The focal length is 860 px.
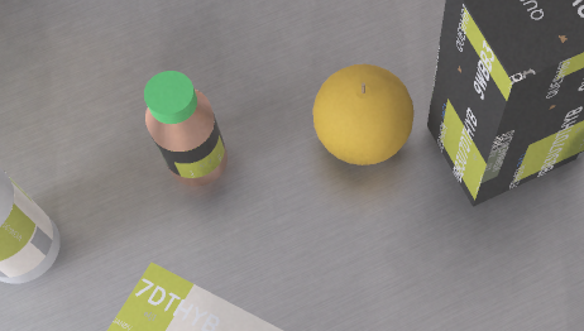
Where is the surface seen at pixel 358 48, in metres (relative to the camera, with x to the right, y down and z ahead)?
(0.050, -0.088, 0.648)

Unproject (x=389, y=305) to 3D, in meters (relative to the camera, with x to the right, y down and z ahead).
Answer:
(0.065, 0.093, 0.565)

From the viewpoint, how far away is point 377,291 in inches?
22.44

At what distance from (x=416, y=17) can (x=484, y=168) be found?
0.569 feet

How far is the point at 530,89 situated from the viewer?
446 mm

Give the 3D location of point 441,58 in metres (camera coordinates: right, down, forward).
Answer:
(0.092, -0.066, 0.522)

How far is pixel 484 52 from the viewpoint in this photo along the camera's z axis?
0.449m

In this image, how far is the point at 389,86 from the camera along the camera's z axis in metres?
0.565

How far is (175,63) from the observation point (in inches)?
25.74

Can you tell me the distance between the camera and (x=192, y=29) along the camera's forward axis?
2.181ft

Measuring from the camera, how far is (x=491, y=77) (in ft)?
1.493

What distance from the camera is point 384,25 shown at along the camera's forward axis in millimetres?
654

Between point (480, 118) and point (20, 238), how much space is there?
11.42 inches

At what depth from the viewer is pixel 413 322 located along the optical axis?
559 mm
